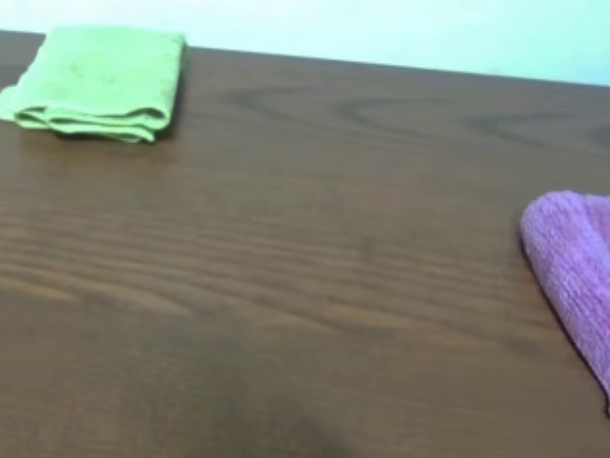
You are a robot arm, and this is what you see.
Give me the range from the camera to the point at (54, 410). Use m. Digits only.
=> 0.259
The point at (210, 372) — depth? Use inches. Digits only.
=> 11.5
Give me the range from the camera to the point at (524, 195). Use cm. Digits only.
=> 46.1
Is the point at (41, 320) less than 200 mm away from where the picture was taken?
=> no
